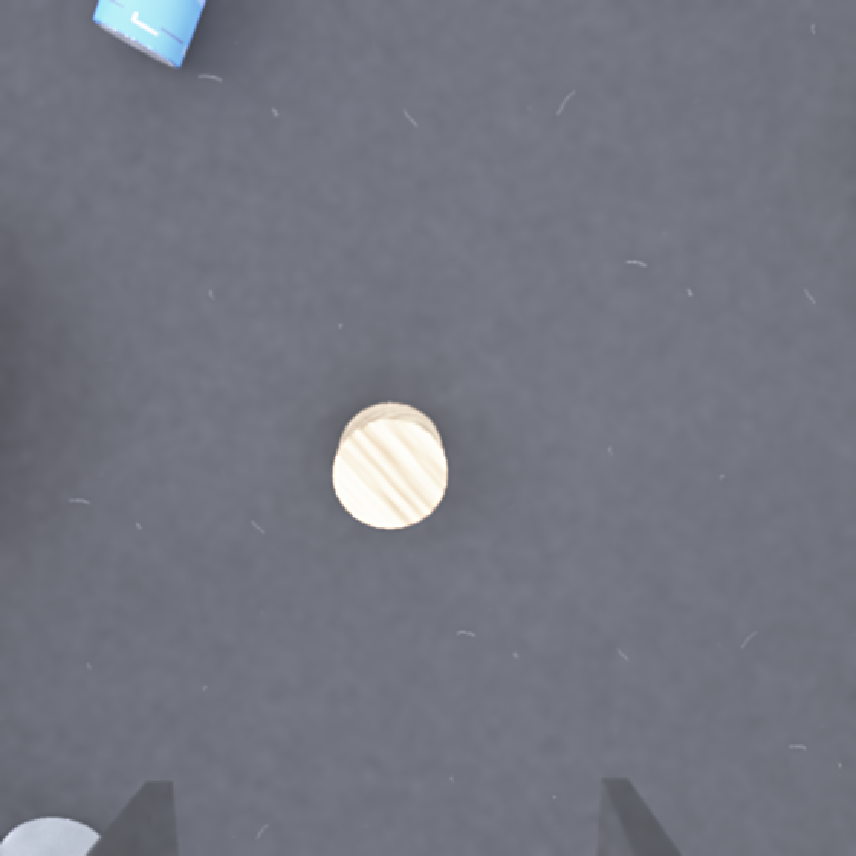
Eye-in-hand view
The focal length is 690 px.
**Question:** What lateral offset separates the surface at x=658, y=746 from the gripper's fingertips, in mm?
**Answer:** Right 109 mm

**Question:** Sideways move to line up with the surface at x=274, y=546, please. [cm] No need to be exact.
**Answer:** Left 5 cm

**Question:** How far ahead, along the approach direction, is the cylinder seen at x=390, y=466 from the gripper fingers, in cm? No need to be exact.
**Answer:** 13 cm

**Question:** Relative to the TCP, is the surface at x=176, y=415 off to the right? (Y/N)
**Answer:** N

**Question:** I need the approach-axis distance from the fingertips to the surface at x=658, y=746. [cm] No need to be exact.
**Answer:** 17 cm

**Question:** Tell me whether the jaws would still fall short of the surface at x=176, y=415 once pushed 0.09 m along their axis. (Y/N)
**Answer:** Y

